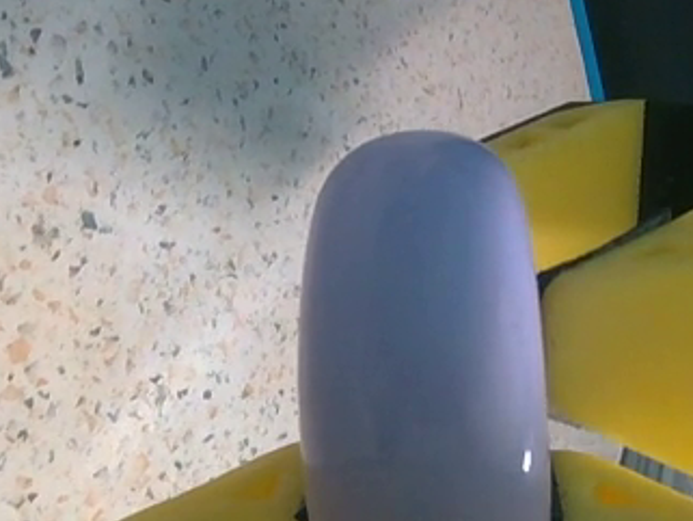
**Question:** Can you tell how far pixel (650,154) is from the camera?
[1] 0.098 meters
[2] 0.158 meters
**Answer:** 2

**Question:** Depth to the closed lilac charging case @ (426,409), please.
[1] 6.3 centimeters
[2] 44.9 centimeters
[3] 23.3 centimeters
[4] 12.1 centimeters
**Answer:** 1

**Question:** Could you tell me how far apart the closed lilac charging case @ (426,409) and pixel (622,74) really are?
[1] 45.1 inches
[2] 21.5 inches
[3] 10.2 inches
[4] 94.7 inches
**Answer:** 2

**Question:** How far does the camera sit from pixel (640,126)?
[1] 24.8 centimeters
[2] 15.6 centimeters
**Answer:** 2

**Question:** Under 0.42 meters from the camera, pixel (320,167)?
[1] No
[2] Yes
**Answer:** 2

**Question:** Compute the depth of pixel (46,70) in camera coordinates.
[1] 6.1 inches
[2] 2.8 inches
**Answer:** 1

